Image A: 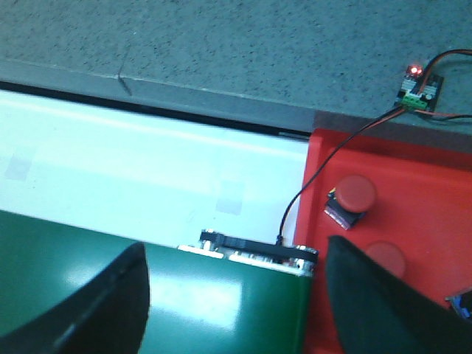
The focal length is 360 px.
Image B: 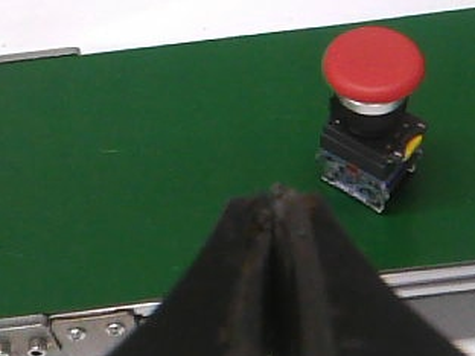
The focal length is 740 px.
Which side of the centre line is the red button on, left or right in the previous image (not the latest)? Right
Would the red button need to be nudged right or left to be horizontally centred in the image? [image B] Left
